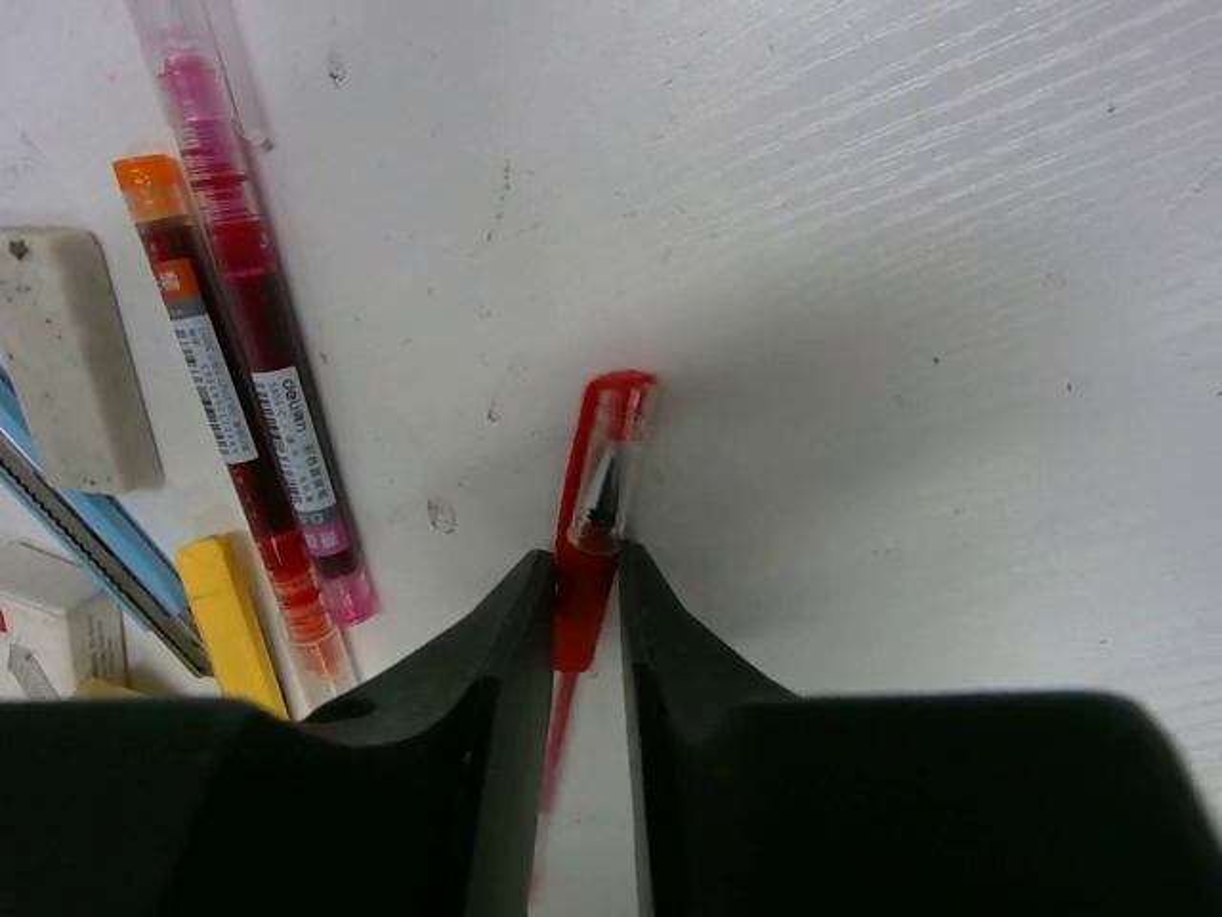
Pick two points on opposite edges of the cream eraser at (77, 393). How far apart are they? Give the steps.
Actual size ≈ 5.4 cm
Opposite edges: (32, 228), (104, 491)
Size in the image = √((104 − 32)² + (491 − 228)²) = 273 px
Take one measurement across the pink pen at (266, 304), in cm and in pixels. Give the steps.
Actual size ≈ 1.2 cm
Opposite edges: (227, 317), (289, 298)
Size in the image = √((289 − 227)² + (317 − 298)²) = 65 px
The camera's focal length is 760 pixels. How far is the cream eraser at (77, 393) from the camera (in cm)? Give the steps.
Depth = focal length × actual size ÷ size in the image = 760 × 5.4 ÷ 273 = 15.0 cm
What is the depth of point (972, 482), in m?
0.129
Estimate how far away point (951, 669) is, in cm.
14.5
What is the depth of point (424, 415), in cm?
14.7
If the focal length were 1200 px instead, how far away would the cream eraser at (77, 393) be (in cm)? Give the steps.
Depth = focal length × actual size ÷ size in the image = 1200 × 5.4 ÷ 273 = 23.7 cm
